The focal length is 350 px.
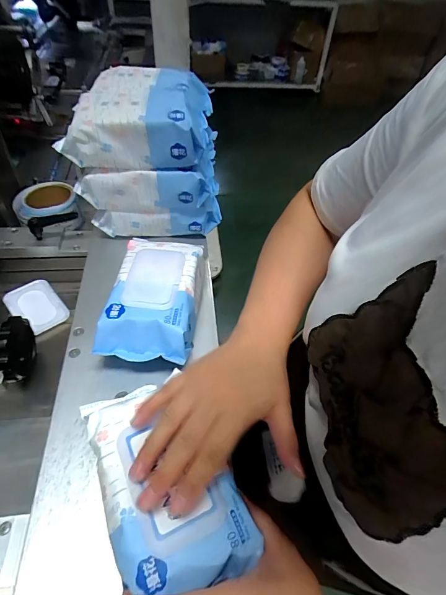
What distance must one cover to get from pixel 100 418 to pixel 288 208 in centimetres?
30.0

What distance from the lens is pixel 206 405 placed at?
27.1 cm

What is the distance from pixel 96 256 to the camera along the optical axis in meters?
0.546

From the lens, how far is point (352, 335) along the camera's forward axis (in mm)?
235

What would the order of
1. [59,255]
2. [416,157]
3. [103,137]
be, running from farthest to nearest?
[59,255] > [103,137] > [416,157]

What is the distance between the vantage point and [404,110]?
0.266 m

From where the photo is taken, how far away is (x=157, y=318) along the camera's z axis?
0.366 meters

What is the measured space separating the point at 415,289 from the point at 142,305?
26.0 cm

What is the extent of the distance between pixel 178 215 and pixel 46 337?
0.251 meters

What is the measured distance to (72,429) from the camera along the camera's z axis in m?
0.348

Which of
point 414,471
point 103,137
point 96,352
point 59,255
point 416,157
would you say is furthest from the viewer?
point 59,255

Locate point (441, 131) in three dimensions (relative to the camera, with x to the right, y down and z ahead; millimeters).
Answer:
(144, -109, 227)

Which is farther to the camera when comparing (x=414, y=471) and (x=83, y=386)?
(x=83, y=386)

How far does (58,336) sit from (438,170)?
1.549 feet

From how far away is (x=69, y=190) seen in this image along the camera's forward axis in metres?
0.614

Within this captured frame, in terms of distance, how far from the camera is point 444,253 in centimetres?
20.5

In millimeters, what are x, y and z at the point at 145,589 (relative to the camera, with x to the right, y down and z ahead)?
(-51, 192, 228)

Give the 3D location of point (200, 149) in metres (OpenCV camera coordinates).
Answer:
(-0.029, -0.187, 0.439)

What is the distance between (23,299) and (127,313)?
22.7 cm

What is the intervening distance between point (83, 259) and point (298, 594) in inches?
19.09

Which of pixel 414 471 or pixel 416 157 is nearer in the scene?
pixel 414 471

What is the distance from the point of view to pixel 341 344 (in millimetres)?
242

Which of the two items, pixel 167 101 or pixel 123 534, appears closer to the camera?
pixel 123 534
